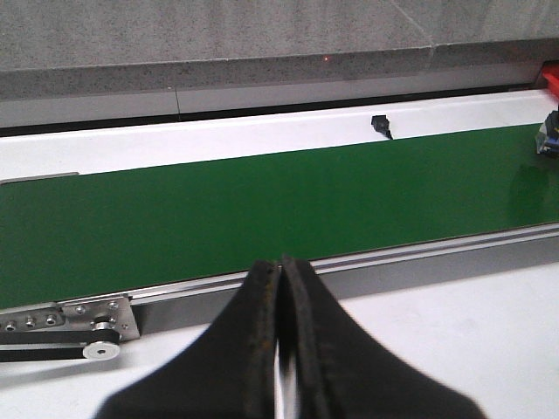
The distance from the camera to the spot at 293,236 is 39 cm.
Of the spot at 450,110 and the spot at 88,154, the shallower in depth is the spot at 88,154.
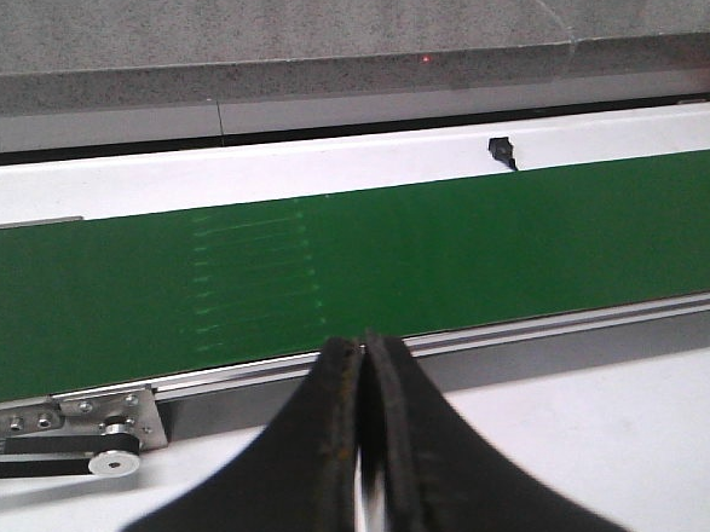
The distance from the camera to the spot at 479,311 is 39 cm.
Of the spot at 700,172 and the spot at 47,447, the shallower in depth is the spot at 47,447.
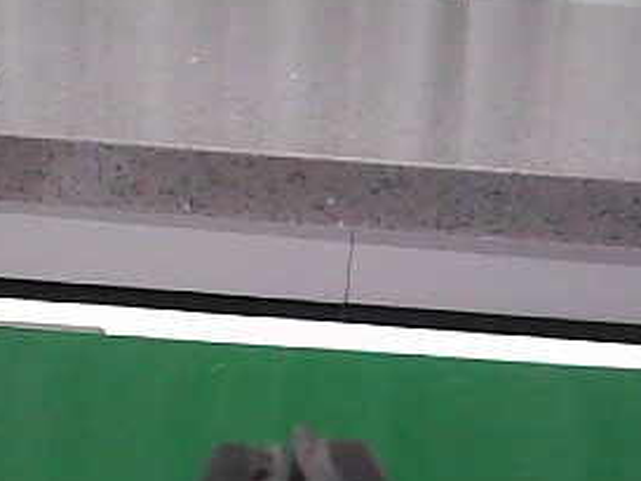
The distance from the camera to the spot at 207,125 is 64 cm.
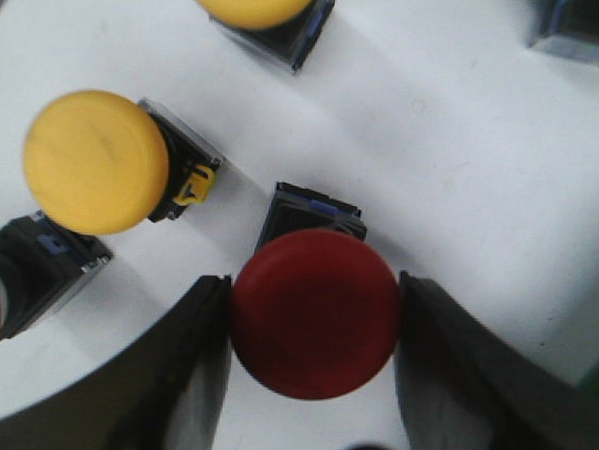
The distance from the camera to the spot at 82,184 is 14 cm.
